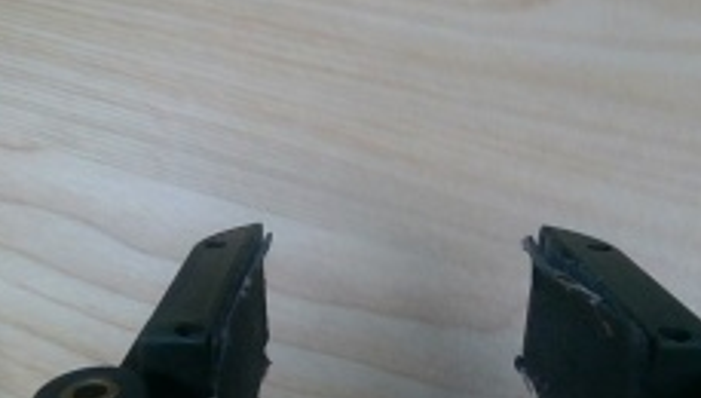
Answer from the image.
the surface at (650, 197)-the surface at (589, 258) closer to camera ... surface at (589, 258)
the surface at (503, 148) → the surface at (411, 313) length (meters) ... 0.052
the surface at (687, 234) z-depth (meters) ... 0.163
